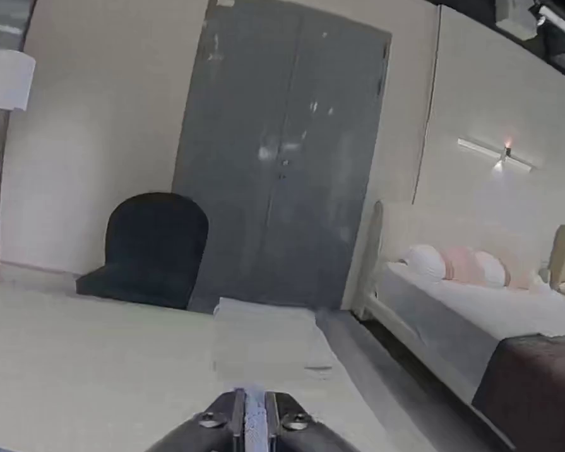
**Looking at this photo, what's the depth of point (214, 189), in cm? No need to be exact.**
249 centimeters.

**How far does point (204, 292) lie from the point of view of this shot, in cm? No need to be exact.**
259 centimeters.

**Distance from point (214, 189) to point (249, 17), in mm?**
1290 millimeters.

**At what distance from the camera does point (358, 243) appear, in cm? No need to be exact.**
278 centimeters.

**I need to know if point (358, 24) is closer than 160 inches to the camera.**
Yes.

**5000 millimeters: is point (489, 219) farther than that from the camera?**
No.

